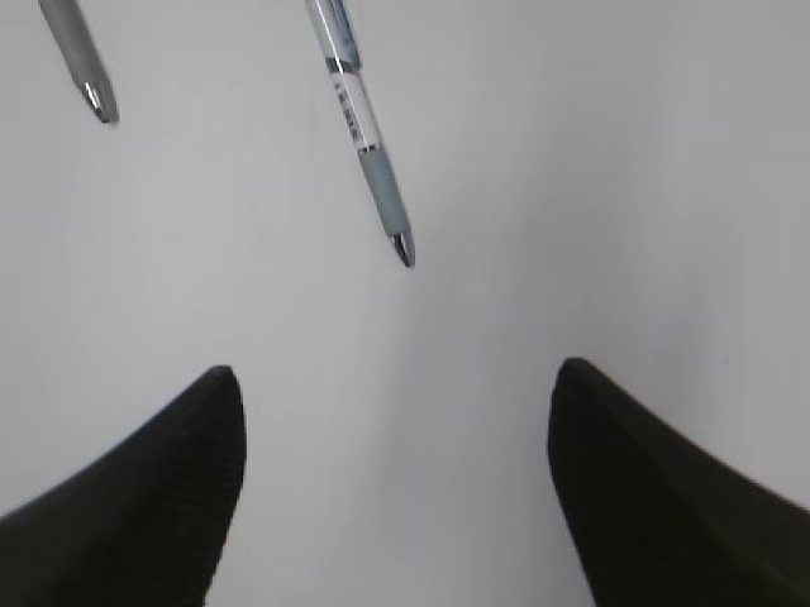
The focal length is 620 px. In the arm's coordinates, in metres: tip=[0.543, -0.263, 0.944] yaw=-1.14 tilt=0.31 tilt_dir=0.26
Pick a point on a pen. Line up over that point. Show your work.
Pen: pixel (74, 44)
Spot straight below the gripper: (375, 293)
Gap right in the picture ~ -0.120 m
Gap up in the picture ~ 0.103 m
Picture right, in the arm's axes = (cos(yaw), sin(yaw)) = (cos(-1.14), sin(-1.14)) = (0.418, -0.909)
Picture up, in the arm's axes = (-sin(yaw), cos(yaw)) = (0.909, 0.418)
Move = gap right * picture right + gap up * picture up = -0.120 * (0.418, -0.909) + 0.103 * (0.909, 0.418) = (0.043, 0.152) m
New position = tip + move = (0.543, -0.263) + (0.043, 0.152) = (0.586, -0.111) m
Distance to move = sqrt(0.043**2 + 0.152**2) = 0.158 m
Lined up to begin with (within 0.02 m)? 0.158 >= 0.02, so no
